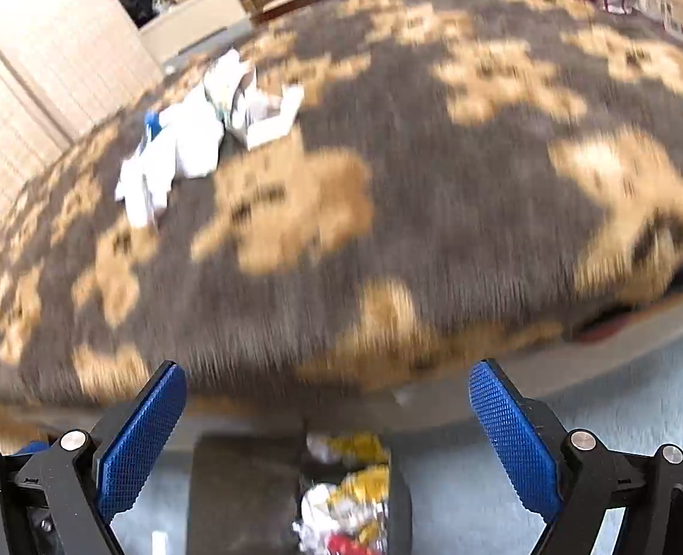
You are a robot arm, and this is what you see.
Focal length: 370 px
estimated depth of pixel column 416, row 96 - 222 millimeters
straight-line distance pixel column 300, row 470 to pixel column 56, row 121 - 938 millimeters
pixel column 558, row 23 / pixel column 547, row 446 distance - 348 millimeters
pixel column 234, row 2 camera depth - 1168 millimeters
